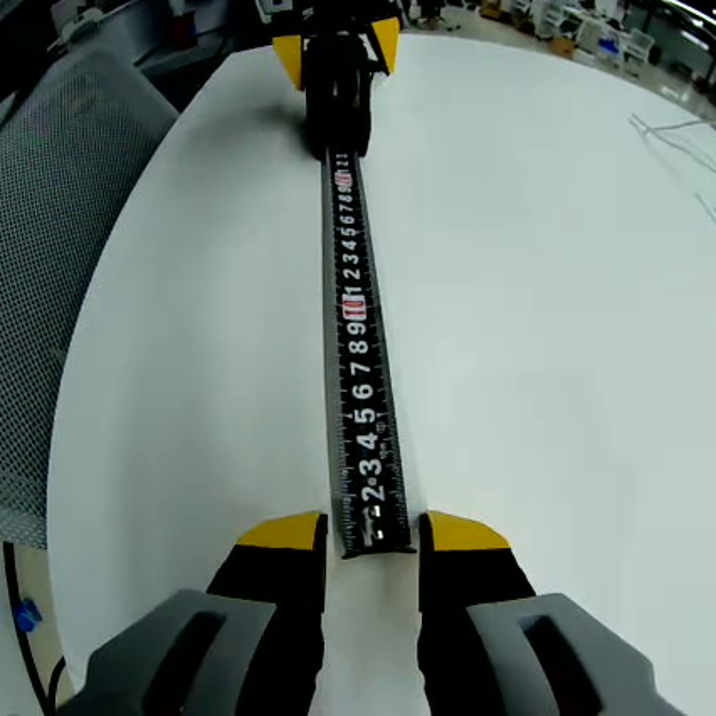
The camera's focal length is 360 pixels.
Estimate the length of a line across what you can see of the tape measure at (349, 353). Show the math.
Physical span ≈ 2.5 cm
Endpoints: (327, 356), (385, 349)
Apparent span = √((385 - 327)² + (356 - 349)²) = 58 px
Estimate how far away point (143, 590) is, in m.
0.104
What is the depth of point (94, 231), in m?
0.222
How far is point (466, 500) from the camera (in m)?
0.129
